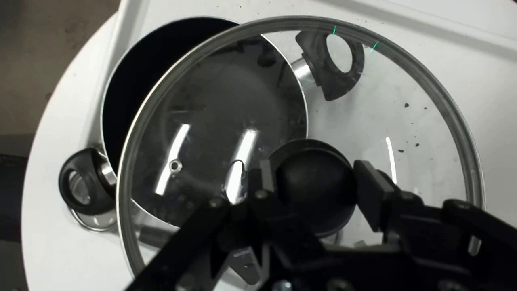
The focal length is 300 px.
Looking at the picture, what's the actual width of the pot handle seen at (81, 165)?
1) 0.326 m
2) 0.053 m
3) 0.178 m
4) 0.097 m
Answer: 2) 0.053 m
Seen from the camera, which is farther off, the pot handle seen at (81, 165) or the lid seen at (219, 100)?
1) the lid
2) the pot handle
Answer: 2) the pot handle
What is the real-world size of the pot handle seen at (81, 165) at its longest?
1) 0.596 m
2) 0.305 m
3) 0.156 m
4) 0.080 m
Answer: 4) 0.080 m
